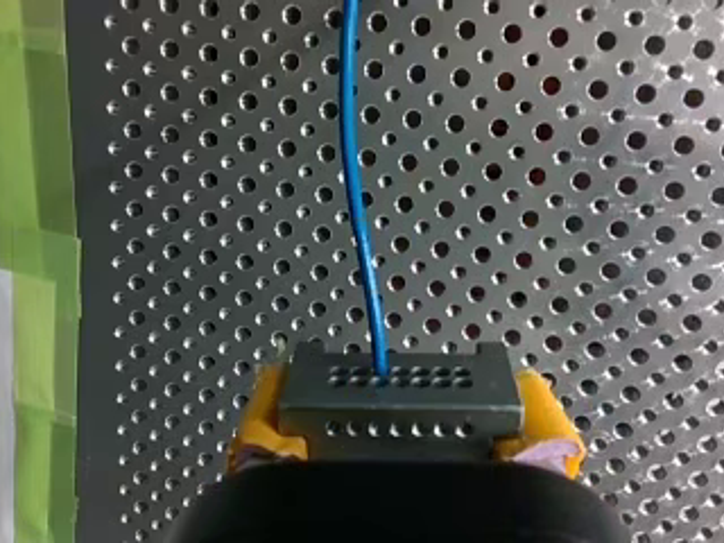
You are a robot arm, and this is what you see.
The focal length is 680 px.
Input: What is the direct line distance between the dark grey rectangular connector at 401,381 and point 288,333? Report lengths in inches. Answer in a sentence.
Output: A string stretched from the dark grey rectangular connector at 401,381 to point 288,333 would measure 9.7 in.
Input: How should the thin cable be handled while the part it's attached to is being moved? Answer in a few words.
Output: Gently, without pulling or kinking it.
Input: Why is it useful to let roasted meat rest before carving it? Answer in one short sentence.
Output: Resting helps the meat keep more of its juices when it's cut.
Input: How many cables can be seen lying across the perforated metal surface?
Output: There is one cable.
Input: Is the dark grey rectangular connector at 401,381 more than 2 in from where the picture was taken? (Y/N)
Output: Y.
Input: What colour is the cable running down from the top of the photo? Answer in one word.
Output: Blue
